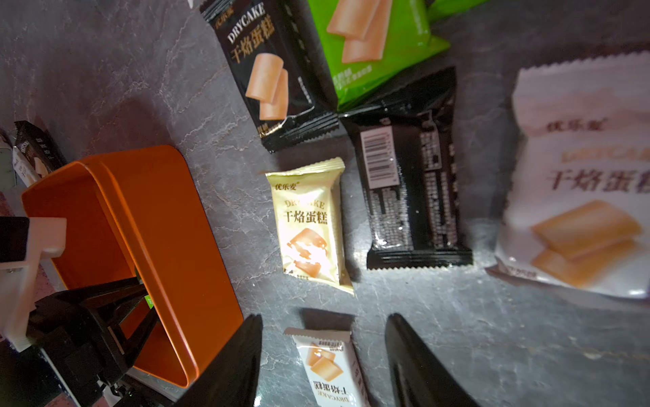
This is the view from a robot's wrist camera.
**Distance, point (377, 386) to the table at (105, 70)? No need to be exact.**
About 34 centimetres.

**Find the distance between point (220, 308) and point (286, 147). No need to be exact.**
About 15 centimetres.

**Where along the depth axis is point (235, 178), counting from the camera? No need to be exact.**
About 18 centimetres.

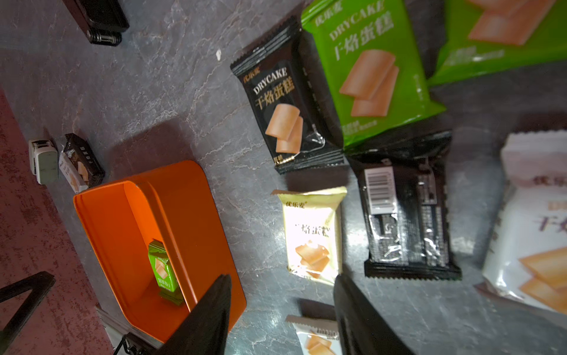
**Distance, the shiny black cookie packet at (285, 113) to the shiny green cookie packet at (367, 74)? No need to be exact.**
About 5 centimetres.

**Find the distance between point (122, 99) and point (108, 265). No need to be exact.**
About 21 centimetres.

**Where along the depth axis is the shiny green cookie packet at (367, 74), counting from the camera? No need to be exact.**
About 11 centimetres.

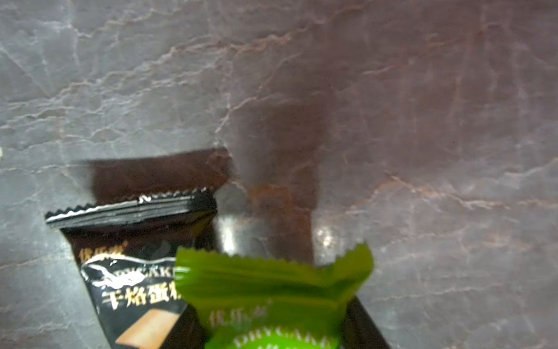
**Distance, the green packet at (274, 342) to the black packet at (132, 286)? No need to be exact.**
About 5 centimetres.

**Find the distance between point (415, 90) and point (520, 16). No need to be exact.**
About 4 centimetres.

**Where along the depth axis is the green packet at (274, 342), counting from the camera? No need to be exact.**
About 9 centimetres.

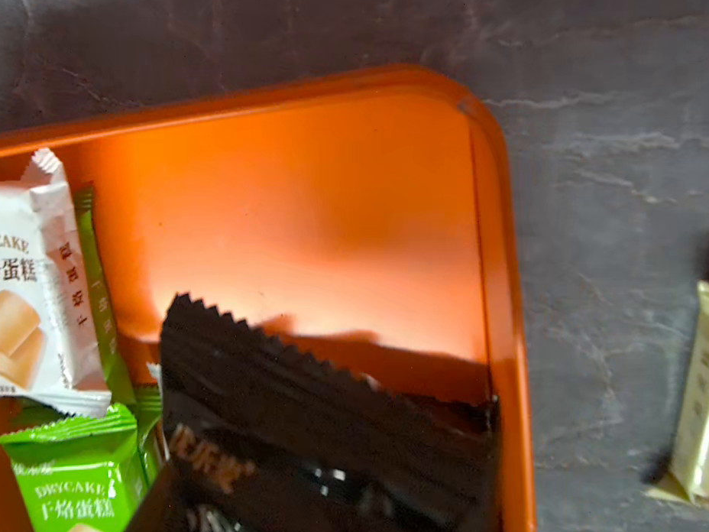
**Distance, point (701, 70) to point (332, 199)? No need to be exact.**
About 11 centimetres.

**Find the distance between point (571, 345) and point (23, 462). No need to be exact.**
About 20 centimetres.

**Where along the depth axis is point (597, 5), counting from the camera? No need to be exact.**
About 15 centimetres.

